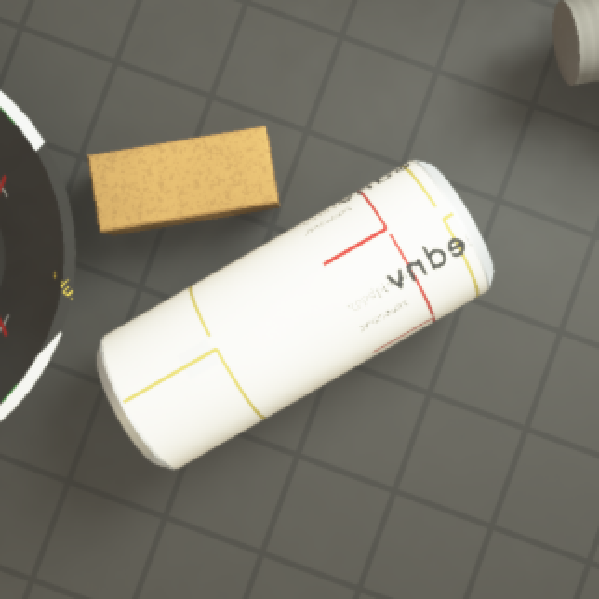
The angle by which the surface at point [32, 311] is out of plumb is 40°.
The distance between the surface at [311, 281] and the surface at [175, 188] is 64 mm.
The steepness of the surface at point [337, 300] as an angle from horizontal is 5°.
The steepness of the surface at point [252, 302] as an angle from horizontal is 25°.
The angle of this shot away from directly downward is 2°.
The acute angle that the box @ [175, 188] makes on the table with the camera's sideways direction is 9°.
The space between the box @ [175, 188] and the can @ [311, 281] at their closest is 11 mm.
